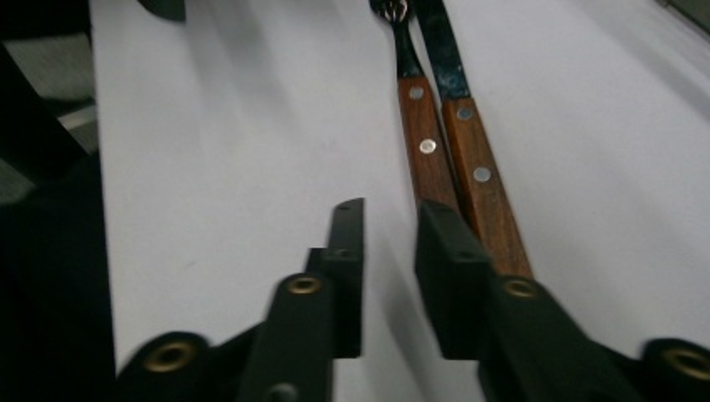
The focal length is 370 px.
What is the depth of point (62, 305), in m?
0.217
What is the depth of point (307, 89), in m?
0.169
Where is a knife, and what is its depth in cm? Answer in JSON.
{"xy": [486, 210], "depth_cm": 12.1}
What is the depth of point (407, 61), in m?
0.164
